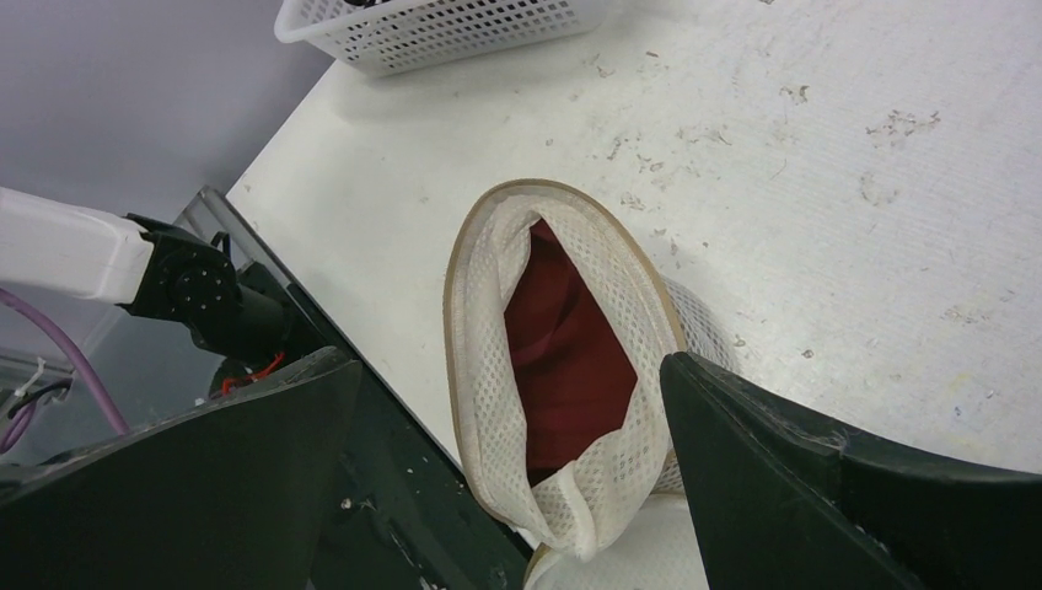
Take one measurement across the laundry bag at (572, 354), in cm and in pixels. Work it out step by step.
Real span ~ 16.5 cm
Opposite edges: (512, 524), (620, 224)
Span in pixels = sqrt((620 - 512)**2 + (524 - 224)**2) = 319 px
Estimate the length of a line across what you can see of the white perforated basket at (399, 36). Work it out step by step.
Real span ~ 27.0 cm
Opposite edges: (277, 37), (557, 37)
Span in pixels = 557 - 277 = 280 px
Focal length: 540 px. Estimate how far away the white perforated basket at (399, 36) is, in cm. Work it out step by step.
Depth = focal length * real span / span in pixels = 540 * 27.0 / 280 = 52.1 cm
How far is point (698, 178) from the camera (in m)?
0.376
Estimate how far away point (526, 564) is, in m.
0.329
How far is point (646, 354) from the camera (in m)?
0.260
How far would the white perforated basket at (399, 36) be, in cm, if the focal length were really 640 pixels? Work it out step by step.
Depth = focal length * real span / span in pixels = 640 * 27.0 / 280 = 61.7 cm
